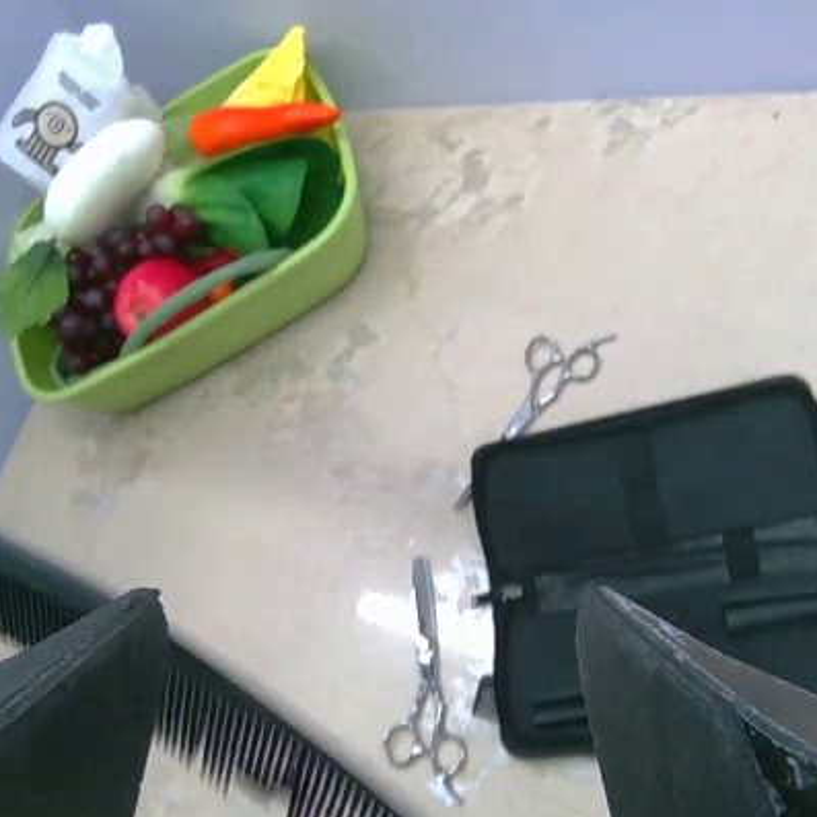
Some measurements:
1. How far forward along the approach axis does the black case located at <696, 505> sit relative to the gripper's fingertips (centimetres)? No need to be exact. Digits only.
24
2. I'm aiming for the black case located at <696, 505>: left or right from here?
right
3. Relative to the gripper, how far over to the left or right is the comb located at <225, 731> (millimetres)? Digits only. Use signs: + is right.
-28
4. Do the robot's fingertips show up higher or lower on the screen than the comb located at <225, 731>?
higher
